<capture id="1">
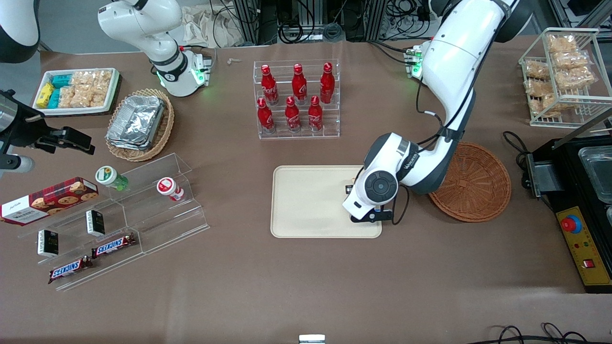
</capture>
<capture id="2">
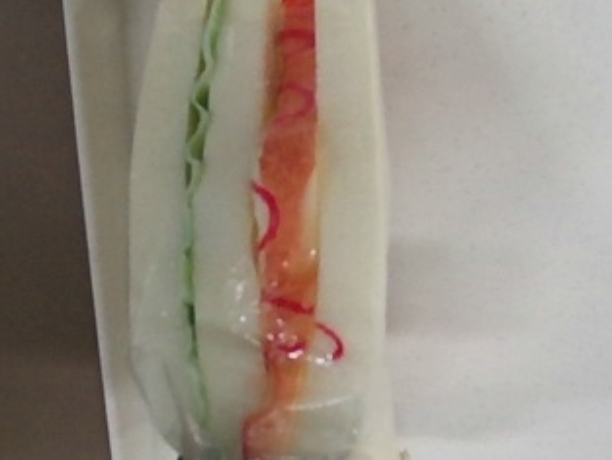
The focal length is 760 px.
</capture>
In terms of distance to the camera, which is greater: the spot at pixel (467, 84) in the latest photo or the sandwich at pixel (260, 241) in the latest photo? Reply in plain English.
Probably the spot at pixel (467, 84) in the latest photo.
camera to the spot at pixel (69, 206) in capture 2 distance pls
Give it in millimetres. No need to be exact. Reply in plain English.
228 millimetres, roughly.
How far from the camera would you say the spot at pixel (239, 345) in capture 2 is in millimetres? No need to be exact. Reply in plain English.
I'd estimate 121 millimetres.
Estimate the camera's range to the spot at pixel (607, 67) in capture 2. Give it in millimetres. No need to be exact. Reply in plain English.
About 188 millimetres.
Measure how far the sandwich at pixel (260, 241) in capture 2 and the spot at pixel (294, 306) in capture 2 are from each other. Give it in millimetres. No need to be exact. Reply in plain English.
It's about 12 millimetres.
